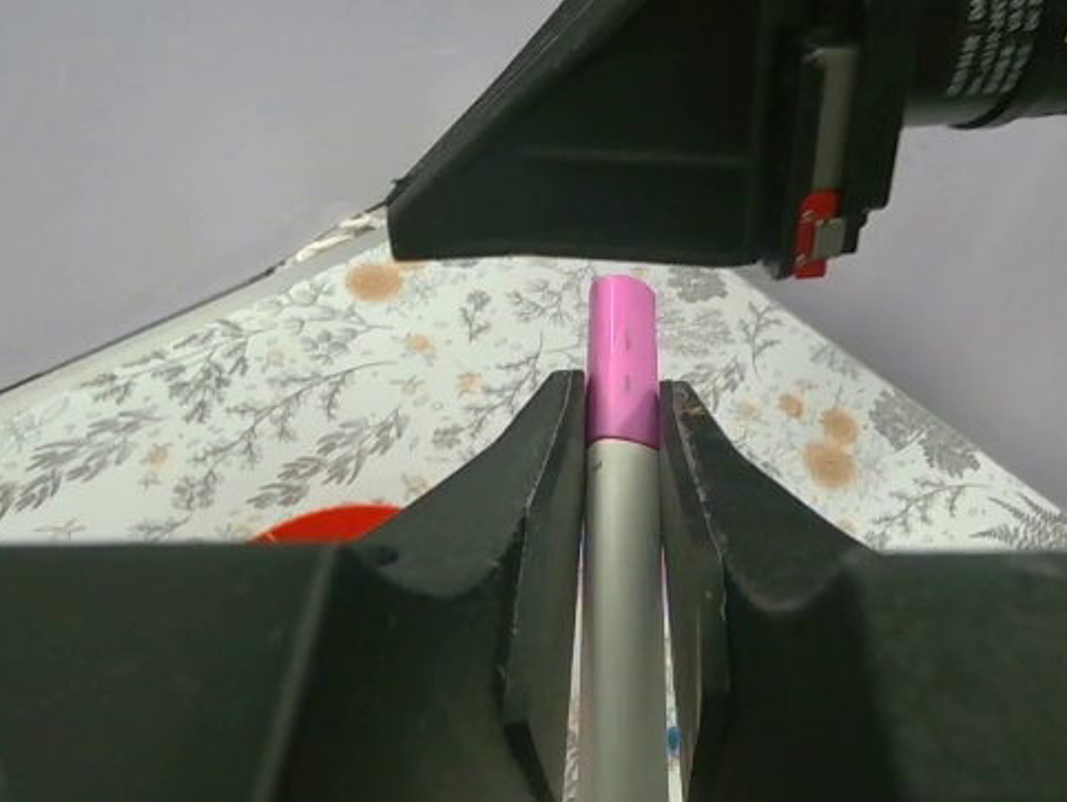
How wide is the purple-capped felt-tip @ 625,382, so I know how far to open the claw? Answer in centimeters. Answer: 1.1 cm
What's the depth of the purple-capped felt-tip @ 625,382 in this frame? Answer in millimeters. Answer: 141 mm
